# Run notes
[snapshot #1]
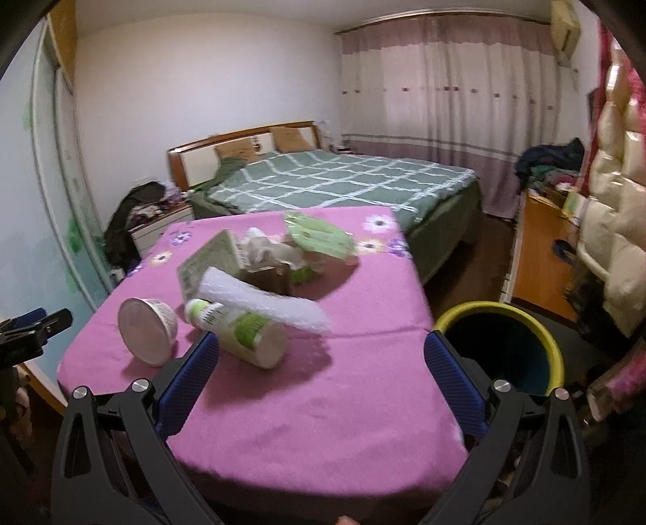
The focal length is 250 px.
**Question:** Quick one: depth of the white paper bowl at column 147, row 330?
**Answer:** About 0.25 meters.

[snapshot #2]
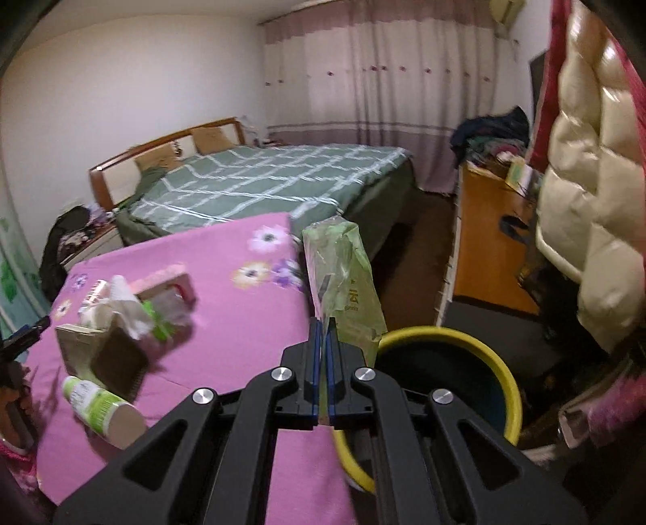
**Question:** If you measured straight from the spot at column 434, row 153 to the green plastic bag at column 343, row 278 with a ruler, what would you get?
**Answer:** About 2.78 meters.

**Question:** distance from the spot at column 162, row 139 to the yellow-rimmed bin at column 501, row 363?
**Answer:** About 2.85 meters.

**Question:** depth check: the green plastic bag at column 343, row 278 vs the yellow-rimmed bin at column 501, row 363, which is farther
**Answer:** The yellow-rimmed bin.

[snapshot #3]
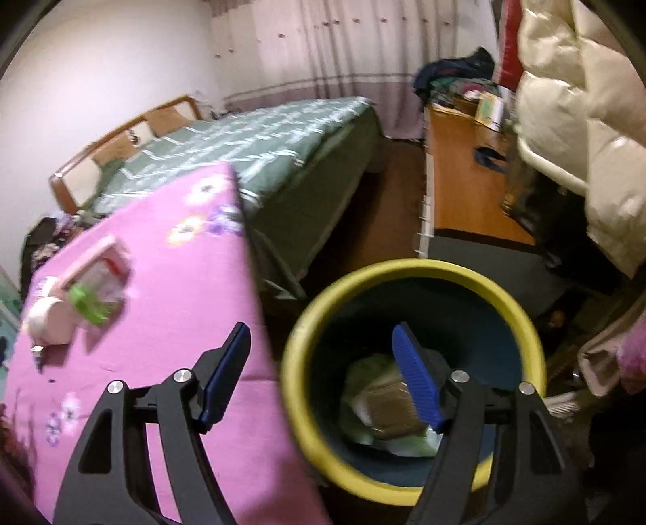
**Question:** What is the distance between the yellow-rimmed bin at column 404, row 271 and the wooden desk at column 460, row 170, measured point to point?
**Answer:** About 0.61 meters.

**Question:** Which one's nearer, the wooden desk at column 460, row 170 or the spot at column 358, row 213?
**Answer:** The wooden desk at column 460, row 170.

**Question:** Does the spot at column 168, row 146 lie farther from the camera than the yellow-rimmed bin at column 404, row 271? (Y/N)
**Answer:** Y.

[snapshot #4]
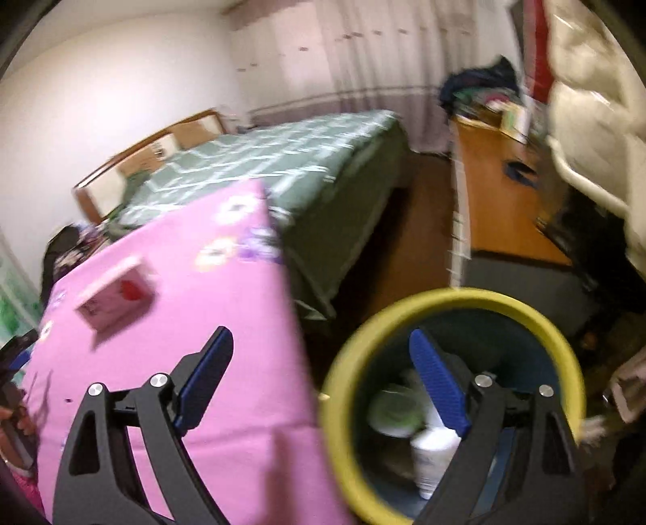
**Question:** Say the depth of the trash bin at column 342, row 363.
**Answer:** About 0.20 meters.

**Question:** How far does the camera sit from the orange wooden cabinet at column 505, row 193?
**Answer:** About 0.55 meters.

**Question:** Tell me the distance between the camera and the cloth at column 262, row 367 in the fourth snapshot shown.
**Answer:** About 0.16 meters.

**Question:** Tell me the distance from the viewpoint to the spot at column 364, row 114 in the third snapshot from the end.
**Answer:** About 2.51 meters.

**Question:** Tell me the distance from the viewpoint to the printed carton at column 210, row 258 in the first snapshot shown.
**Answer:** About 0.33 meters.

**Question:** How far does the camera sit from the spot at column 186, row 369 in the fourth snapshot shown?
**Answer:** About 0.08 meters.

